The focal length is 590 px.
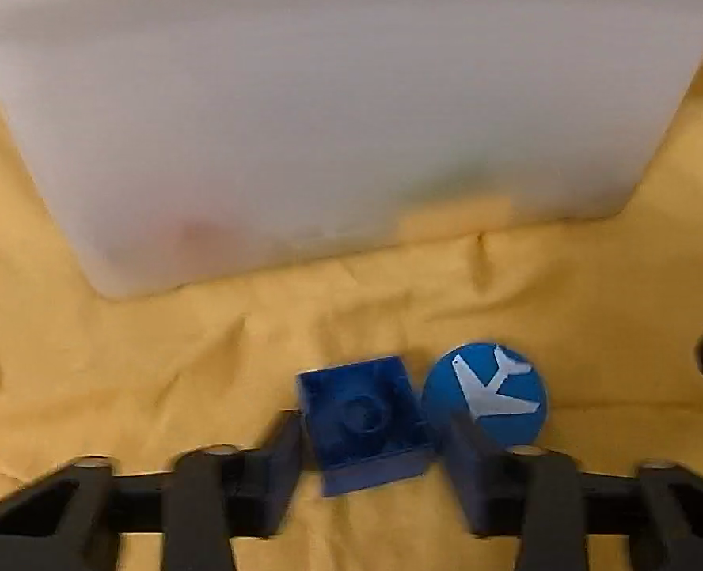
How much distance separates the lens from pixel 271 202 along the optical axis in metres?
0.189

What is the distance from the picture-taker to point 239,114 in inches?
6.15

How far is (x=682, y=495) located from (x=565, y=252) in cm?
13.9

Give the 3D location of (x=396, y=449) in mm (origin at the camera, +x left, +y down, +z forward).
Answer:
(-11, 43, 149)

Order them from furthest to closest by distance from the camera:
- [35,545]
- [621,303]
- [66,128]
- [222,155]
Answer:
1. [621,303]
2. [222,155]
3. [66,128]
4. [35,545]

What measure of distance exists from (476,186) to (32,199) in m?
0.189

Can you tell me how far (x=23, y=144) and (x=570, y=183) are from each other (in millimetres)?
195

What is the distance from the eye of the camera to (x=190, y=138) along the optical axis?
6.27 inches

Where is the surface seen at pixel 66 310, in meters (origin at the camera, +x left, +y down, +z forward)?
(0.106, 0.009, 0.201)

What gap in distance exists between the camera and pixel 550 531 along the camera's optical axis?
7.3cm

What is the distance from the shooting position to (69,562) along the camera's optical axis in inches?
2.49

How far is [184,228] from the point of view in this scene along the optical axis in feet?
0.617

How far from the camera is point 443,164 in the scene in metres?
0.195

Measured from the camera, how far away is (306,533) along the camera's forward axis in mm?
149

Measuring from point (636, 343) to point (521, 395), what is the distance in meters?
0.052

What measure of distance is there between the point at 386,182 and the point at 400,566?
0.120 metres

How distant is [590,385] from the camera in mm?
177

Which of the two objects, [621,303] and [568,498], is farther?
[621,303]

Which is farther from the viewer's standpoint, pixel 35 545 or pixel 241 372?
pixel 241 372

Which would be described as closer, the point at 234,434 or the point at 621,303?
the point at 234,434

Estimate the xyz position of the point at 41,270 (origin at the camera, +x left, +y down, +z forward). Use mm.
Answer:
(124, -6, 213)

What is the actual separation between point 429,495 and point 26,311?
0.159 m

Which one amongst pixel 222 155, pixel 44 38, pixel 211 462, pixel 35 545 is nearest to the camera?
pixel 35 545
